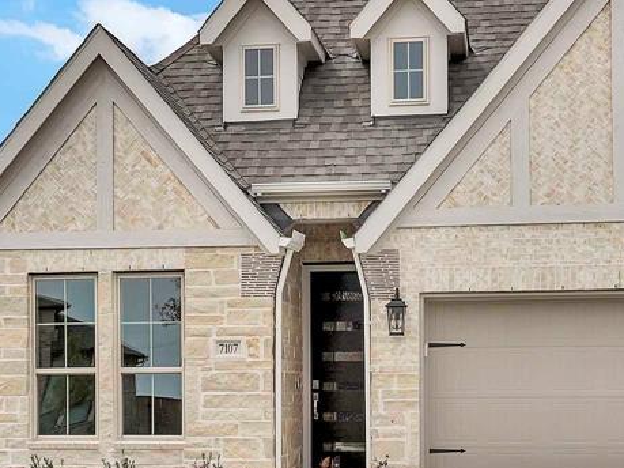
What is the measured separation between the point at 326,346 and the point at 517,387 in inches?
112

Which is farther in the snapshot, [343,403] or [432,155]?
[343,403]

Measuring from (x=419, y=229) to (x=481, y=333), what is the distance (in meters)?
1.48

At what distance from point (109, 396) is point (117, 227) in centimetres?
200

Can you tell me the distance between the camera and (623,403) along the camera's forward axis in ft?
37.6

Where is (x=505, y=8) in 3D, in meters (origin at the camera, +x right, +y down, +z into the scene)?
(2.74, -3.20, 14.11)

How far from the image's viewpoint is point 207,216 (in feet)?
39.4

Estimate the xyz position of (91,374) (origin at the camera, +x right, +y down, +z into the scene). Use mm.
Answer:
(-2618, 1683, 12454)

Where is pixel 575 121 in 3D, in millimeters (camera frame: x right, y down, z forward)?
(2996, -1276, 11238)

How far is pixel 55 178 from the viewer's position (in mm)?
12529

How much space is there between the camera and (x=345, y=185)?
12.4 metres

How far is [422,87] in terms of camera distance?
1312 centimetres

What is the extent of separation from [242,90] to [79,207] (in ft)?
9.00

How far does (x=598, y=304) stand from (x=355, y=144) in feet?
12.0

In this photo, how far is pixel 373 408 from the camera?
1157cm

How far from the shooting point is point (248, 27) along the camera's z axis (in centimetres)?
1353

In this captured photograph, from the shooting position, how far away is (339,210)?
12.6 meters

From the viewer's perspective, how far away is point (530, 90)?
1129 centimetres

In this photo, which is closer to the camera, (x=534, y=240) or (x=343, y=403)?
(x=534, y=240)

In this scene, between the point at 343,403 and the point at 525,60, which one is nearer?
the point at 525,60

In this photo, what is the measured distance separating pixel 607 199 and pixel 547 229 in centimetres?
76
